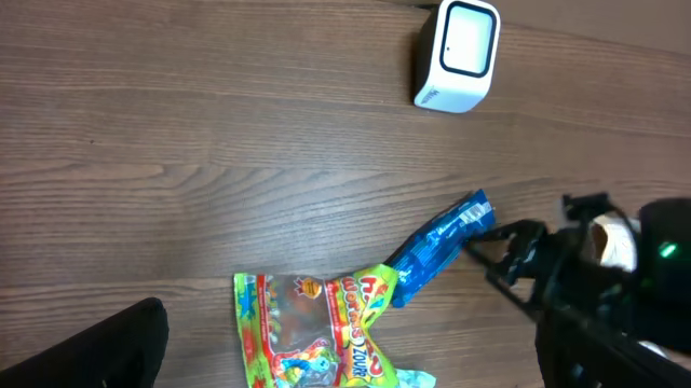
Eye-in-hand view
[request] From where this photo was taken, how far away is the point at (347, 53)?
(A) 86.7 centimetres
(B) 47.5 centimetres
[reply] B
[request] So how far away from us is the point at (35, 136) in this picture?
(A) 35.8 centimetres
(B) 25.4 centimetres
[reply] A
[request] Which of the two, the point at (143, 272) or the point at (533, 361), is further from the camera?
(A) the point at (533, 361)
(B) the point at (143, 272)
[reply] B
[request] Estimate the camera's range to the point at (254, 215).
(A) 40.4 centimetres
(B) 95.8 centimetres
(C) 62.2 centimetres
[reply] A
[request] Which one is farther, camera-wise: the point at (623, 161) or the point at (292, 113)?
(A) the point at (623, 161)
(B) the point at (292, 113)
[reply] A
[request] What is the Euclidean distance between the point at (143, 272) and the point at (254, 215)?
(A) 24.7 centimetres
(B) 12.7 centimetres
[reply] B
